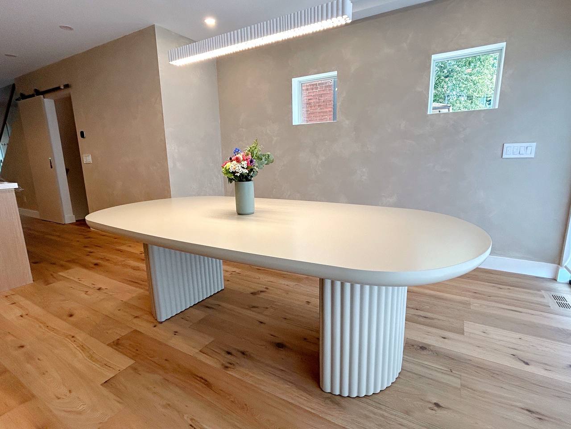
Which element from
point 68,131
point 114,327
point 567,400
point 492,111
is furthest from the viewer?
point 68,131

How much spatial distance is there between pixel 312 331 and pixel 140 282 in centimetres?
173

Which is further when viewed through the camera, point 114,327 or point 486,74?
point 486,74

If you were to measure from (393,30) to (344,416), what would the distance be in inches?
126

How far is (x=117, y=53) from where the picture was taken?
3.54m

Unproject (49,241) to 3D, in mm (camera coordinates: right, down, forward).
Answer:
(-3343, 382, 3992)

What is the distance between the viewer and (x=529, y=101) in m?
2.37

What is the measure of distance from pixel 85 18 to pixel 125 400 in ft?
11.8

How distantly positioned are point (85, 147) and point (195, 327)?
3855 millimetres

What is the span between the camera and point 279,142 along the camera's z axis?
11.9 ft

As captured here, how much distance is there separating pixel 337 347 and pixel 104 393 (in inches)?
45.2

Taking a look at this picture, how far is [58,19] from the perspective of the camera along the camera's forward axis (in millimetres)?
2945

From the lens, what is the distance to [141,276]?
9.03 feet

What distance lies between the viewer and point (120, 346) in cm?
172

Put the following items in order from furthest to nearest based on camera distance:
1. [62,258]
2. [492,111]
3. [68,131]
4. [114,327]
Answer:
[68,131], [62,258], [492,111], [114,327]

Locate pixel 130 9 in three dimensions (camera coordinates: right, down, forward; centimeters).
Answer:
(-155, -205, 282)

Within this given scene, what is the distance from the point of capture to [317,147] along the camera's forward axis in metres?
3.37

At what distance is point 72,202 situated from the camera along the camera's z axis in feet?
17.1

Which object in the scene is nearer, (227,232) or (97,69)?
(227,232)

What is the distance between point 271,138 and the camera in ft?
12.0

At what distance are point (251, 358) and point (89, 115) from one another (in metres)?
4.27

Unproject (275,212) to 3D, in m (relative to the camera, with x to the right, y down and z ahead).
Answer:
(-0.06, -0.01, 1.73)
